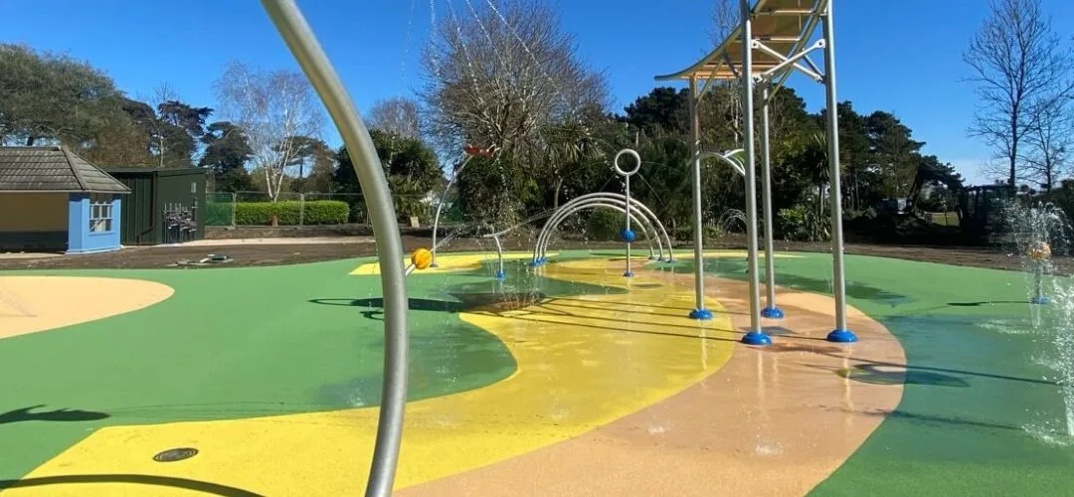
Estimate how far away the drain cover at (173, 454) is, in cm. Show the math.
Edge pixels: (152, 458), (199, 451)
Real size ~ 28.1 cm
Apparent size = sqrt((199 - 152)**2 + (458 - 451)**2) = 48 px
Focal length ~ 690 px
Distance = focal length * real size / apparent size = 690 * 28.1 / 48 = 403.9 cm
